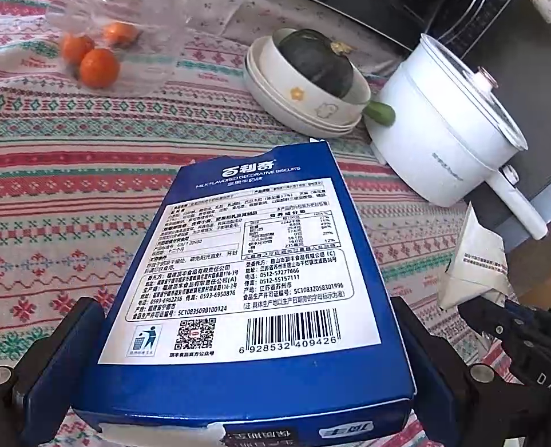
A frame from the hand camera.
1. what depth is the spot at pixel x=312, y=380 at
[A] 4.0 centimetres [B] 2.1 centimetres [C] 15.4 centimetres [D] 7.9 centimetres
D
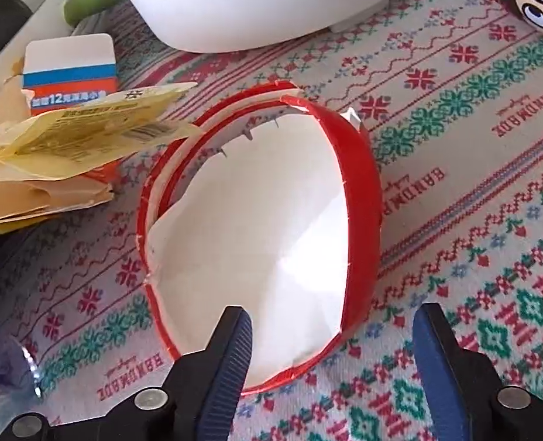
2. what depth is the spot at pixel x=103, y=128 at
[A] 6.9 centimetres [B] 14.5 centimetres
B
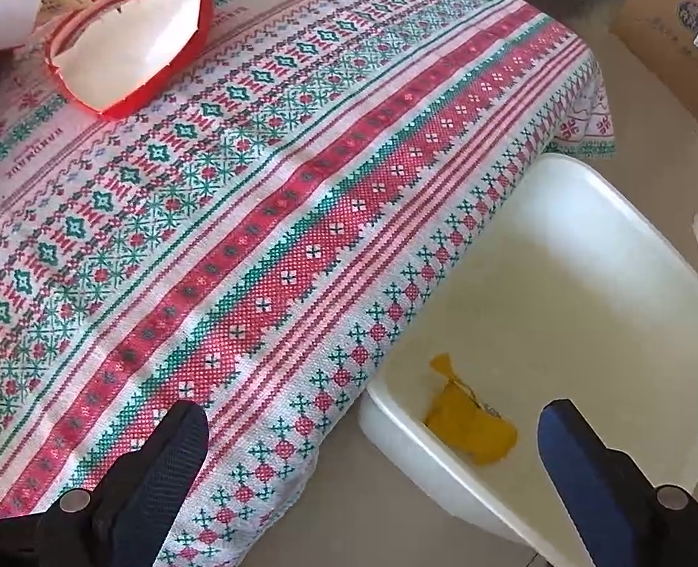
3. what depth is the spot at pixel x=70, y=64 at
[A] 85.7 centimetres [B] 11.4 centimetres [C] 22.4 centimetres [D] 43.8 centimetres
C
